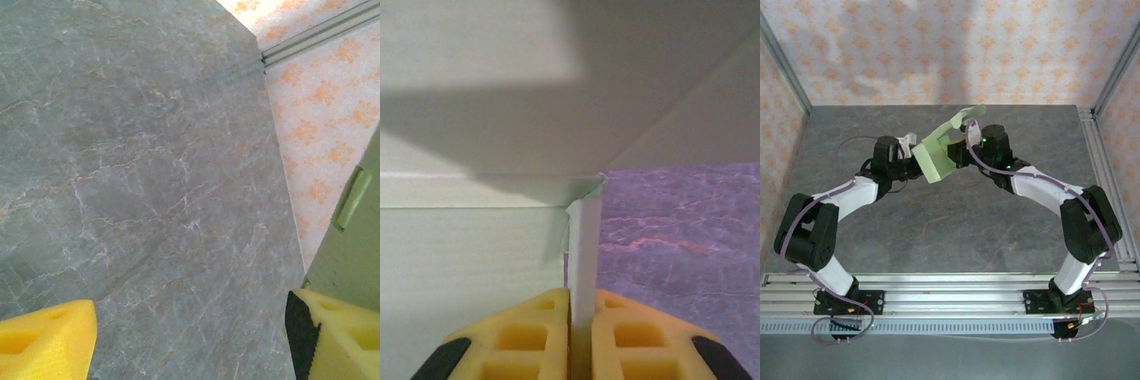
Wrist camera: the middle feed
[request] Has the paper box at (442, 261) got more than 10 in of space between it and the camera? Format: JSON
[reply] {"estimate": false}
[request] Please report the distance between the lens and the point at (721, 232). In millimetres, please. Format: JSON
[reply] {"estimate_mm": 299}
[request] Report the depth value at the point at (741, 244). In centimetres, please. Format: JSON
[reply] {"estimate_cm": 28.4}
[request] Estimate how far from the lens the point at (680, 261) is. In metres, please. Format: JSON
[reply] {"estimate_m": 0.298}
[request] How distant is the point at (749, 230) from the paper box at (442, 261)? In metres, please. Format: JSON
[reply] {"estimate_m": 0.278}
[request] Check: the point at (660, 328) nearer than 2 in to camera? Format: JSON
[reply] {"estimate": false}
